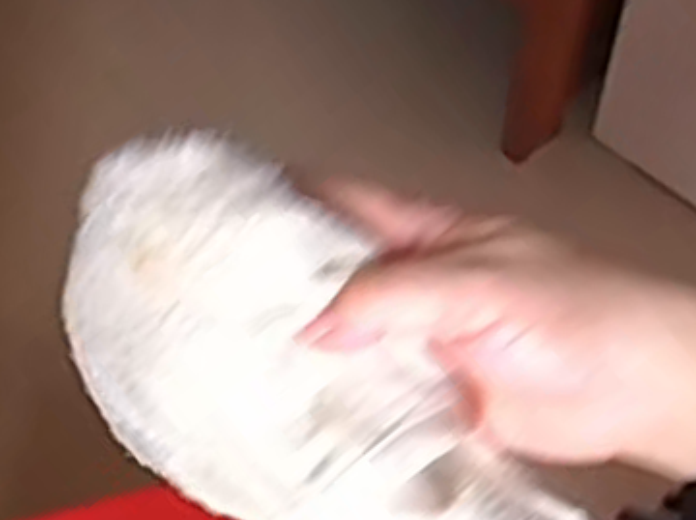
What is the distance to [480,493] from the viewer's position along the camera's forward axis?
385 millimetres

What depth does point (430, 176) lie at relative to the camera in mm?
1948

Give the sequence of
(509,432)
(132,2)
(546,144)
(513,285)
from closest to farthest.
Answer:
(513,285), (509,432), (546,144), (132,2)

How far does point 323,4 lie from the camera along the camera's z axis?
6.248ft

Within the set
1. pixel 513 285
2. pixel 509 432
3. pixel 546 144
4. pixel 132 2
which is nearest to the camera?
pixel 513 285

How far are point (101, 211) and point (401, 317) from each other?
88mm

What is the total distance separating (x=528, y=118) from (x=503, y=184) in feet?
0.49

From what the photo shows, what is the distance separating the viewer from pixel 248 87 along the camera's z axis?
6.719ft

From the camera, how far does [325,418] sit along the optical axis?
14.20 inches

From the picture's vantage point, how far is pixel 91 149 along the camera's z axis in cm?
205.5

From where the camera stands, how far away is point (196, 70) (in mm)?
2050

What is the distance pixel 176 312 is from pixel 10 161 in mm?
1931

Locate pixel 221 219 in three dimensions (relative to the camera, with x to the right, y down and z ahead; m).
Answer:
(-0.034, -0.011, 0.341)

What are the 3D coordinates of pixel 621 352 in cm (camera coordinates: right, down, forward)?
(7.5, 2.5, 34.1)

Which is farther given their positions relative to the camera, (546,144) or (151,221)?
(546,144)

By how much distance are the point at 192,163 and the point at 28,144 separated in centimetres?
193.1

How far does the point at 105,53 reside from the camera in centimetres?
215.4

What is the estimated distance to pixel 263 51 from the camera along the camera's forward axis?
6.584 ft

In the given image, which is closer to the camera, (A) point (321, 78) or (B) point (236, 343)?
(B) point (236, 343)

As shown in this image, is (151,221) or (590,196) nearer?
(151,221)

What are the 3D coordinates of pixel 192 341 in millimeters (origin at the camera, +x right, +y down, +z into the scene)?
(-43, 23, 349)

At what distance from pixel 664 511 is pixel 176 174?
0.601 feet

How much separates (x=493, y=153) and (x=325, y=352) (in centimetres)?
155.6
